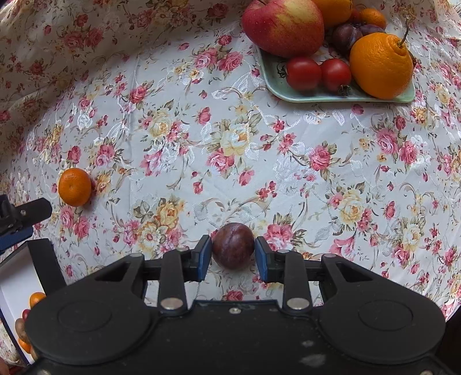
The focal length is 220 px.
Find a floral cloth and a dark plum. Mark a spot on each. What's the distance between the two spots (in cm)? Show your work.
Floral cloth: at (230, 144), depth ≈ 18.5 cm
Dark plum: at (233, 245), depth ≈ 13.4 cm
Offset in the image plane ≈ 7.5 cm
Depth offset = 18.5 - 13.4 = 5.1 cm
Distance = √(offset in the image plane² + depth offset²) = √(7.5² + 5.1²) = 9.1 cm
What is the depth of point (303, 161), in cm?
17.8
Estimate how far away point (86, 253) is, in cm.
18.8
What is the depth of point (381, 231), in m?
0.166
